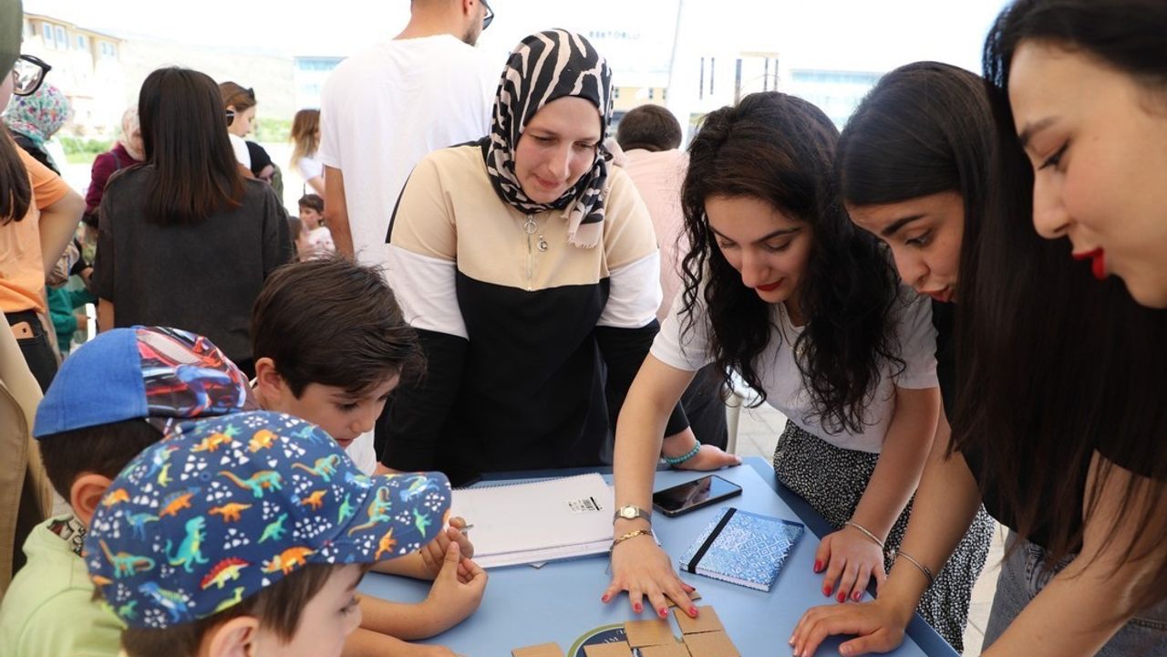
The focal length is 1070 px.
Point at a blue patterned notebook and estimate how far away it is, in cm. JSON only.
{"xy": [742, 548], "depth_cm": 136.3}
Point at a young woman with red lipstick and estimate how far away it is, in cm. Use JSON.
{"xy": [795, 354], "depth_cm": 140.8}
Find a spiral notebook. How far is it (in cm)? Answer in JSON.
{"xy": [537, 519], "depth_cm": 142.1}
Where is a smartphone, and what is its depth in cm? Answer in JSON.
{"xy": [693, 495], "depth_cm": 150.4}
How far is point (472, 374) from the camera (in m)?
1.60
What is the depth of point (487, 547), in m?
1.35
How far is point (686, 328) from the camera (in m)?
1.46
